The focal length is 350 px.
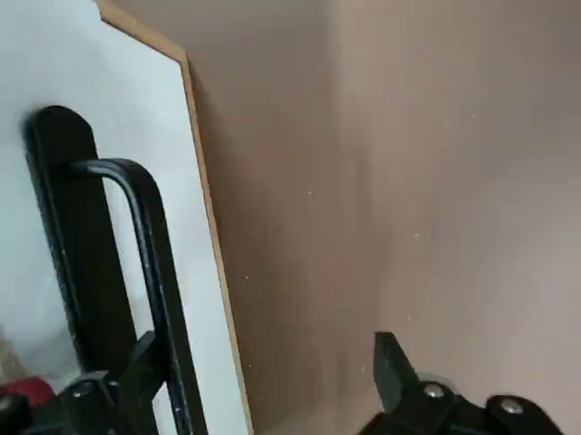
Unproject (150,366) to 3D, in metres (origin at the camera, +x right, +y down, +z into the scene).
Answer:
(-0.050, 0.051, 0.124)

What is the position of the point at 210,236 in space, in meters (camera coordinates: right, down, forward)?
(-0.064, 0.011, 0.277)

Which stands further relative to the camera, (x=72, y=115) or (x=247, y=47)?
(x=247, y=47)

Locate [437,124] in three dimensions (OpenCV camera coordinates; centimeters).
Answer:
(10.3, -7.0, 24.9)

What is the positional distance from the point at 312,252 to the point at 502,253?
0.14m

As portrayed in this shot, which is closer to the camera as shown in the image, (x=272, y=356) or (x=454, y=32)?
(x=454, y=32)

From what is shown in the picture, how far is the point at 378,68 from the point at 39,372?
0.26m

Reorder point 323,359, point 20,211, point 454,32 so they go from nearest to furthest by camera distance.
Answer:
1. point 20,211
2. point 454,32
3. point 323,359

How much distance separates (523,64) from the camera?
23.2 centimetres

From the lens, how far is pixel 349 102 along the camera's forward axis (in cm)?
25.6

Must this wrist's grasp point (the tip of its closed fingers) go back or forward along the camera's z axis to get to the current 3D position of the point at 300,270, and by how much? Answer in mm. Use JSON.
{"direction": "forward", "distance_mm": 132}

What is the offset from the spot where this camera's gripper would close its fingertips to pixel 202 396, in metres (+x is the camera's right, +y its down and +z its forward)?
(-0.054, 0.071, 0.088)

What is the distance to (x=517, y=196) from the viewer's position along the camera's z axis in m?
0.25

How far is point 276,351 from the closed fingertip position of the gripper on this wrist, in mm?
161

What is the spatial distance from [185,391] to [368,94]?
0.22 m

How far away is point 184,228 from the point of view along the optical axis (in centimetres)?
24.1

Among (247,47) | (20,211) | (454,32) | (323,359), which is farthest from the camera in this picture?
(323,359)

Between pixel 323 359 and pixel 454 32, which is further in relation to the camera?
pixel 323 359

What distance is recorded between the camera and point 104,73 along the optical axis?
174 millimetres

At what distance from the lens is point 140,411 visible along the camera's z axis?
117 mm

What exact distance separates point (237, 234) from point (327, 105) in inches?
4.87

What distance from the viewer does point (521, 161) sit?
24.3 cm

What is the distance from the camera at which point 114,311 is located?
155 mm

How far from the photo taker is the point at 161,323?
0.414ft

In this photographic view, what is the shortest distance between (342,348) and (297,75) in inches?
8.67

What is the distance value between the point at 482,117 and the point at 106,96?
23.5cm

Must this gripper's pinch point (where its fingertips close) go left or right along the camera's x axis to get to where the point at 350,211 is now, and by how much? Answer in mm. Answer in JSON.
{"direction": "right", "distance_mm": 53}
